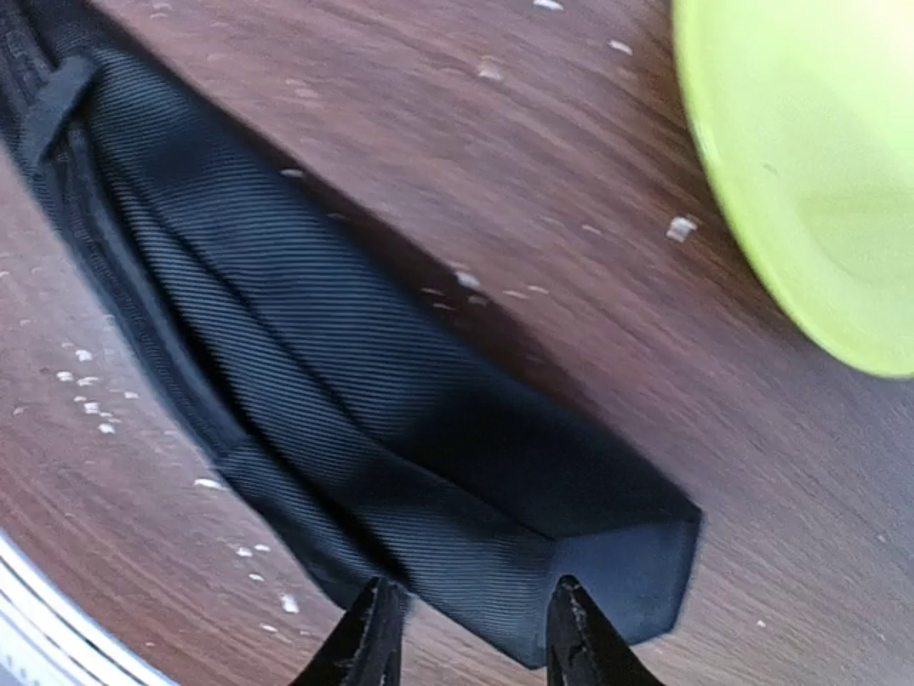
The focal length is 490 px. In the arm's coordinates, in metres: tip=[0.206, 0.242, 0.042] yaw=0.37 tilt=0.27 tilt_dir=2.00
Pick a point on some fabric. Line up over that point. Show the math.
Fabric: at (402, 463)
Where the gripper would land: (473, 527)
Offset right in the image ~ -0.017 m
Offset up in the image ~ 0.019 m
Image right, in the arm's axes = (cos(yaw), sin(yaw)) = (cos(0.37), sin(0.37)) = (0.932, 0.362)
Image up, in the arm's axes = (-sin(yaw), cos(yaw)) = (-0.362, 0.932)
Move = offset right * image right + offset up * image up = -0.017 * (0.932, 0.362) + 0.019 * (-0.362, 0.932) = (-0.023, 0.012) m
New position = tip + move = (0.206, 0.242) + (-0.023, 0.012) = (0.183, 0.254) m
Distance to move = sqrt((-0.023)**2 + 0.012**2) = 0.026 m
Lined up before moving (within 0.02 m)? 0.026 >= 0.02, so no
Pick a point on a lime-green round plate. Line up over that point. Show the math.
Lime-green round plate: at (797, 86)
Where the gripper would land: (473, 527)
Offset right in the image ~ 0.095 m
Offset up in the image ~ 0.122 m
Image right, in the arm's axes = (cos(yaw), sin(yaw)) = (cos(0.37), sin(0.37)) = (0.932, 0.362)
Image up, in the arm's axes = (-sin(yaw), cos(yaw)) = (-0.362, 0.932)
Move = offset right * image right + offset up * image up = 0.095 * (0.932, 0.362) + 0.122 * (-0.362, 0.932) = (0.044, 0.148) m
New position = tip + move = (0.206, 0.242) + (0.044, 0.148) = (0.250, 0.390) m
Distance to move = sqrt(0.044**2 + 0.148**2) = 0.154 m
Lined up before moving (within 0.02 m)? 0.154 >= 0.02, so no
